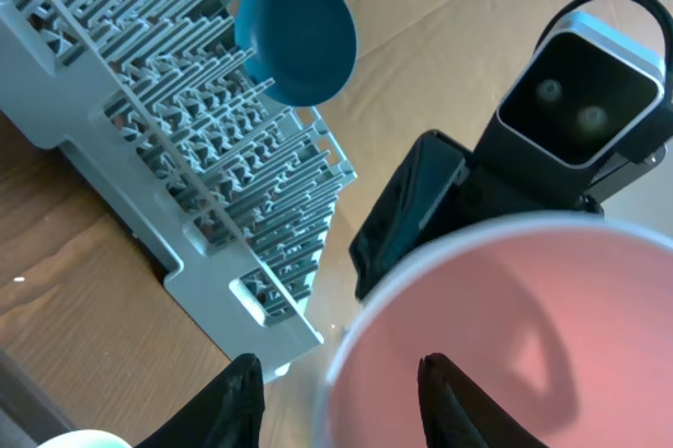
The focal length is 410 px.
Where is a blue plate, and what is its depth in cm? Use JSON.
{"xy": [299, 32], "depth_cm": 65.2}
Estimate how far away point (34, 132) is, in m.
0.340
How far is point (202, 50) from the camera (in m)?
0.595
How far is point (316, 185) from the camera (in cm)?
69.4
